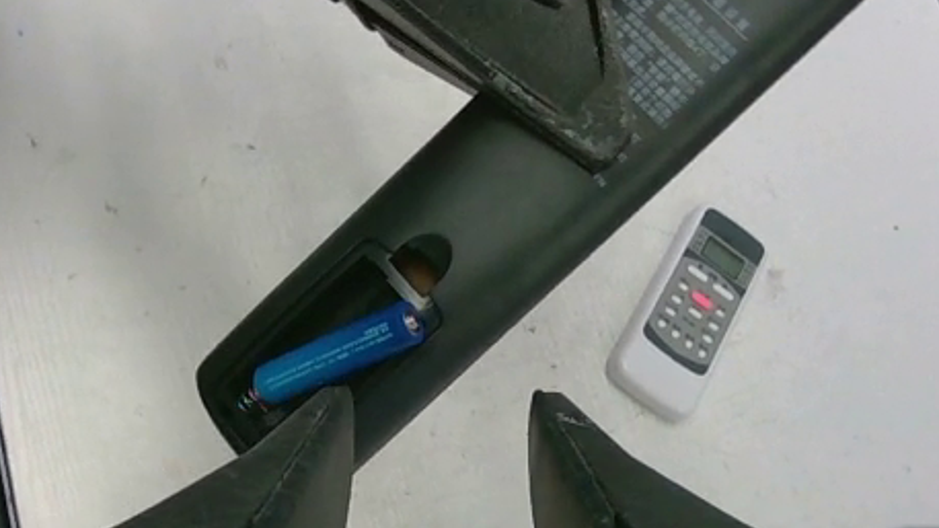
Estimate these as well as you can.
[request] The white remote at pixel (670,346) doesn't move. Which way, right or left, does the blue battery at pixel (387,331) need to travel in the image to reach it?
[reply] right
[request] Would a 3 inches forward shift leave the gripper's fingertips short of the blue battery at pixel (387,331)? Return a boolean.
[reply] false
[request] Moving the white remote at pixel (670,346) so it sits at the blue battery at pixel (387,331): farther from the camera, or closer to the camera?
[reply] closer
